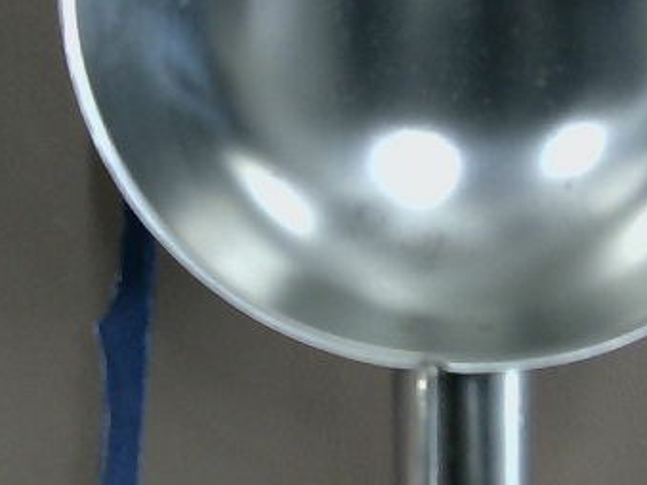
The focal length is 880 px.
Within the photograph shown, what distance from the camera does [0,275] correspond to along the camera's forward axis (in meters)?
0.160

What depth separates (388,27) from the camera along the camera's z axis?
136mm

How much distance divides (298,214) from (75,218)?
0.163 ft

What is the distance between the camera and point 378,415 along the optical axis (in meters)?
0.162

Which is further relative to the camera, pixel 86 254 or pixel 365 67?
pixel 86 254

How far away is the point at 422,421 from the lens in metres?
0.120

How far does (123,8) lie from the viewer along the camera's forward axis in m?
0.124

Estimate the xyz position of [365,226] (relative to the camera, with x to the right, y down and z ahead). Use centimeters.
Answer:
(0.6, -0.2, 12.8)

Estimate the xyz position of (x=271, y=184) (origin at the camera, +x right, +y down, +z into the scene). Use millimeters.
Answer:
(-7, -8, 128)

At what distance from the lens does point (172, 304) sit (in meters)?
0.160

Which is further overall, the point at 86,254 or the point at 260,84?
the point at 86,254

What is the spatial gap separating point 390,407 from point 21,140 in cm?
8.0

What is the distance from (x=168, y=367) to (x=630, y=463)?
88 millimetres

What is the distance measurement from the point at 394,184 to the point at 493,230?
1.6 cm

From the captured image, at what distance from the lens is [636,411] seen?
0.161 meters

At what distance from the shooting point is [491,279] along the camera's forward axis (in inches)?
4.86

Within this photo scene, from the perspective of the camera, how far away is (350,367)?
161mm

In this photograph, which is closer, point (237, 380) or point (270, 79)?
point (270, 79)

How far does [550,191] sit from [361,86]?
0.107 feet

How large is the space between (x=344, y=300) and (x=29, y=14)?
0.076 metres

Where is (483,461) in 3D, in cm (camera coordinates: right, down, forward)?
(2.2, 3.0, 11.8)
